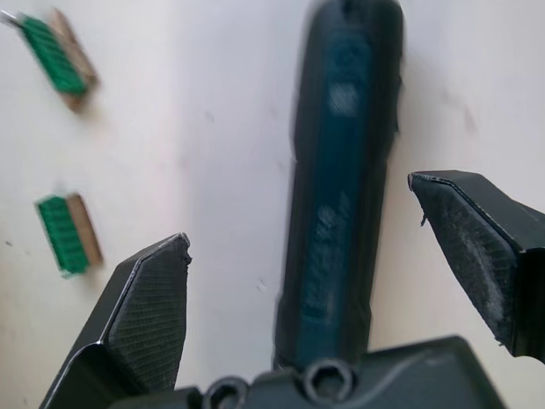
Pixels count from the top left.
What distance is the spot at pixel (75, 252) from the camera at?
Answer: It's about 180 millimetres away.
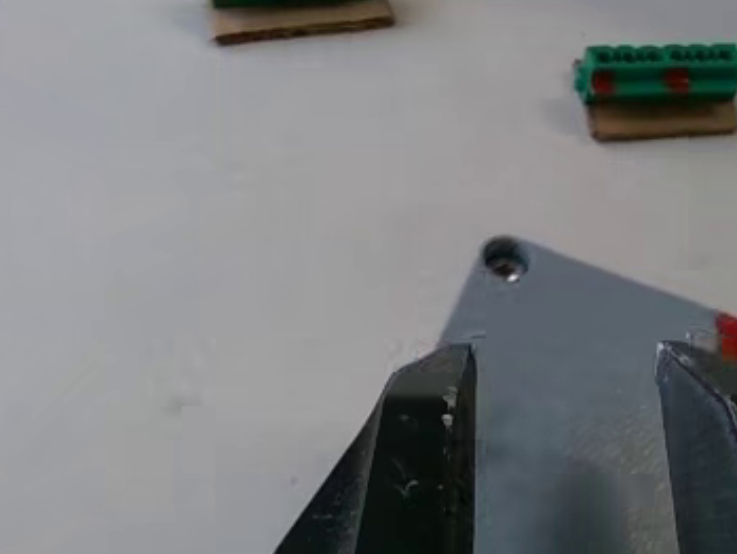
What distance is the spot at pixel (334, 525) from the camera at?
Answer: It's about 69 millimetres away.
